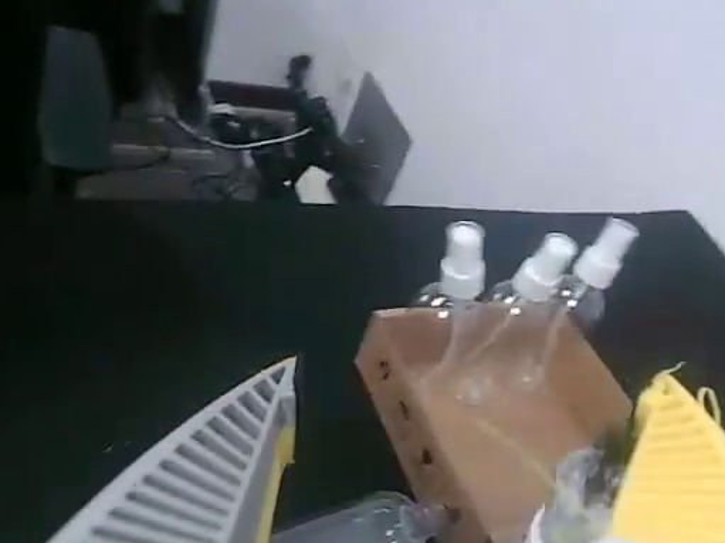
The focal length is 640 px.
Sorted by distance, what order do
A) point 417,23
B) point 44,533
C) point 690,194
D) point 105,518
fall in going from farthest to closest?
point 417,23 > point 690,194 > point 44,533 > point 105,518

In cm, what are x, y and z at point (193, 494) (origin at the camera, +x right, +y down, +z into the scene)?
(-2.4, 3.1, 9.2)

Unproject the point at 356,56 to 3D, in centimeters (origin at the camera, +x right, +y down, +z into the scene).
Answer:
(-1.4, -54.1, 159.9)

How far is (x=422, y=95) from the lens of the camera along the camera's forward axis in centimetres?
133.1

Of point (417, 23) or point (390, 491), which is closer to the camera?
point (390, 491)

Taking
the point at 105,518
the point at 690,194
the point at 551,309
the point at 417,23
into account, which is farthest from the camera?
the point at 417,23

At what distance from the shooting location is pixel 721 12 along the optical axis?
2.335 feet

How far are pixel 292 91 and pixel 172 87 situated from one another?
0.377 meters

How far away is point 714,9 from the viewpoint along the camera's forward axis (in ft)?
2.358

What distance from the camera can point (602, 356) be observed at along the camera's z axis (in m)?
0.545

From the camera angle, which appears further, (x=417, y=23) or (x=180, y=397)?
(x=417, y=23)

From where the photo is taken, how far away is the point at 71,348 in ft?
1.311

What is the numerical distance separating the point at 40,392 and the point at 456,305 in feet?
0.839

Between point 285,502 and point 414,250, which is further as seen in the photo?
point 414,250

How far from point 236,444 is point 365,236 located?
0.459 m

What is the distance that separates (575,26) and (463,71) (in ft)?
0.975

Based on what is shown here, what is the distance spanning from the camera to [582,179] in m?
0.934

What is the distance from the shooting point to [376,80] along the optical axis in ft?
4.945

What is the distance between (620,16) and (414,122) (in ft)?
1.860

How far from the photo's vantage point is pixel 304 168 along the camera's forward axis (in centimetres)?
176.8

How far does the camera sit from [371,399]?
43.3cm

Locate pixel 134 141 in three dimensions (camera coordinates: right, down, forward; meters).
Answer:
(-0.627, -0.359, 1.781)

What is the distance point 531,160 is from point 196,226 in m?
0.683
